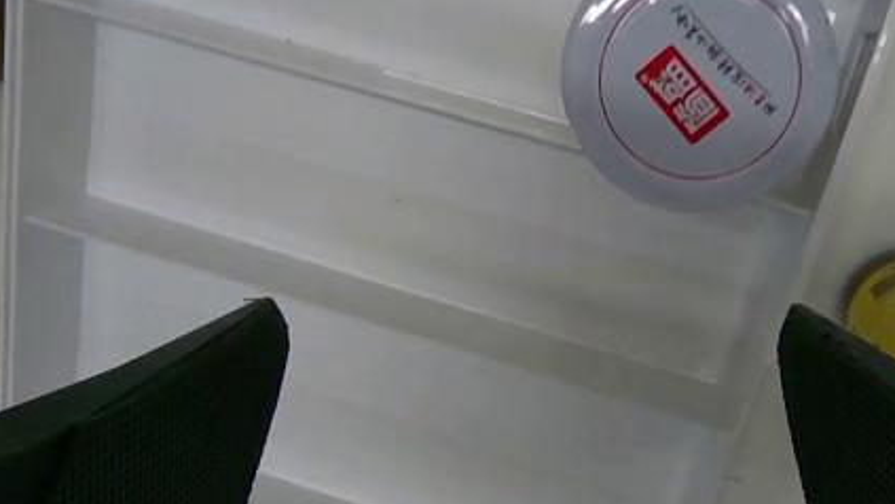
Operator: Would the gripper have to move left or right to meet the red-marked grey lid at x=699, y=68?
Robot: right
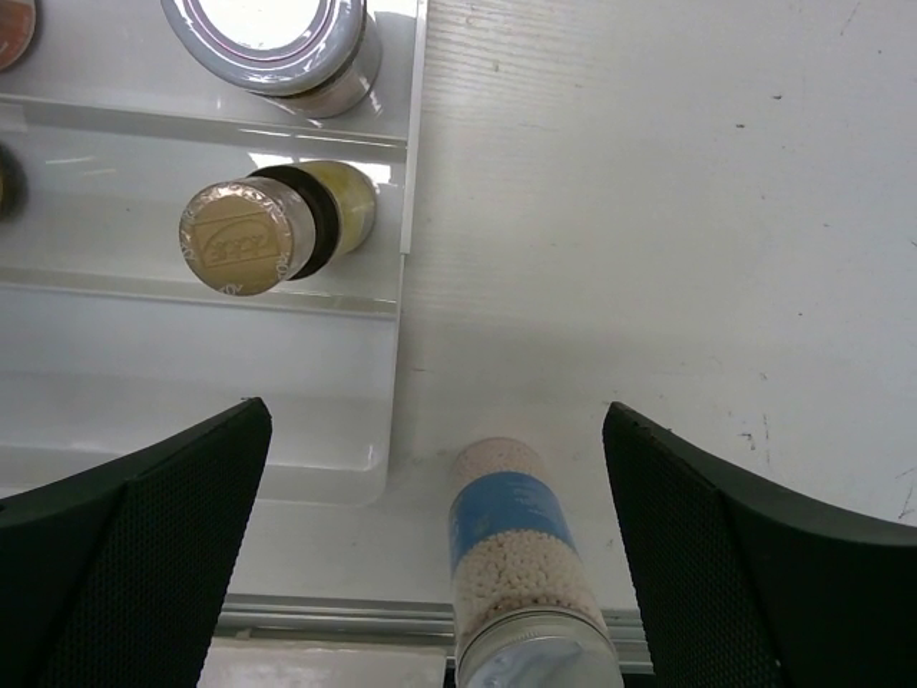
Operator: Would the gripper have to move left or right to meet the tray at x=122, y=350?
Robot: left
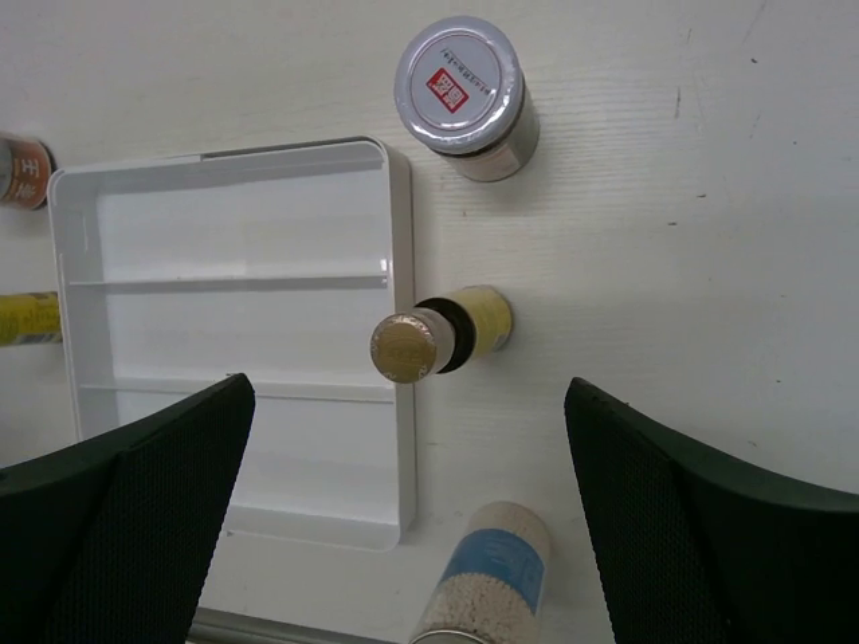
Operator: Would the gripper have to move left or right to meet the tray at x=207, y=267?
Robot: left
